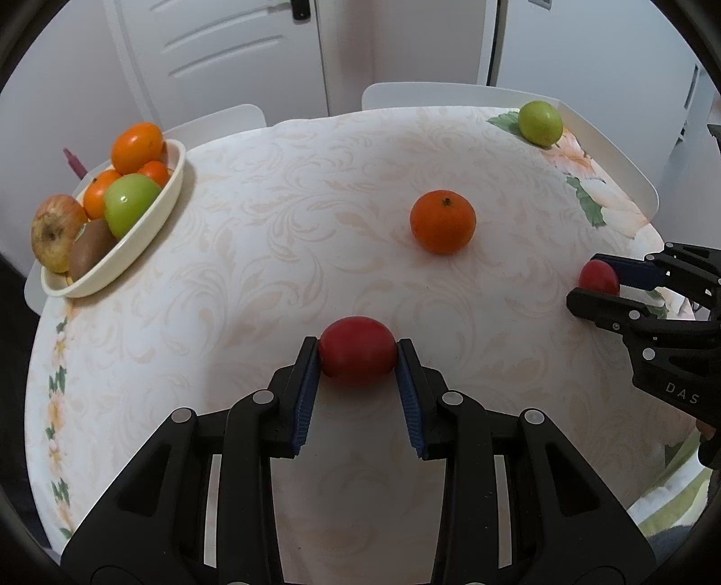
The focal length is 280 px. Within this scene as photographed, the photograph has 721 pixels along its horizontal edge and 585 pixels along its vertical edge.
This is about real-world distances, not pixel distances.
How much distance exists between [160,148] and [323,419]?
0.27 meters

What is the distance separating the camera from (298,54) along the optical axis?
766 millimetres

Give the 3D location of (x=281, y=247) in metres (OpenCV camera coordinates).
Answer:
(-0.047, -0.017, 0.162)

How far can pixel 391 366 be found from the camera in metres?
0.11

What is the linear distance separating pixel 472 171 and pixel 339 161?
107mm

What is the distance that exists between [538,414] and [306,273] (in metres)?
0.13

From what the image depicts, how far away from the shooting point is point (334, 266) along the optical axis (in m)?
0.15

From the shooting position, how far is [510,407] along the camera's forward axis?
4.12 inches

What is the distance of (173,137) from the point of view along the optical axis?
0.741 feet

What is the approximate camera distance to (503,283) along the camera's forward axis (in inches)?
5.57

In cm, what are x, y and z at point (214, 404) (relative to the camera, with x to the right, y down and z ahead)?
(-7.1, 6.3, 11.2)

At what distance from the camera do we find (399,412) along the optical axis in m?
0.11

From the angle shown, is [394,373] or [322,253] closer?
[394,373]

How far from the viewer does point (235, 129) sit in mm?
242

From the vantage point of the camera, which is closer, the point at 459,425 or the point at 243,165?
the point at 459,425

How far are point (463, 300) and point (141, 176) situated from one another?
0.784 feet

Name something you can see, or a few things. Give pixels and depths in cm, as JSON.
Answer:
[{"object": "worktop", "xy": [280, 252], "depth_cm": 16.0}, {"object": "bowl", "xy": [156, 216], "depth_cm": 15.7}]

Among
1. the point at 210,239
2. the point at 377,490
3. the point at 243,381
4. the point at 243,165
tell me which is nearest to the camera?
the point at 377,490
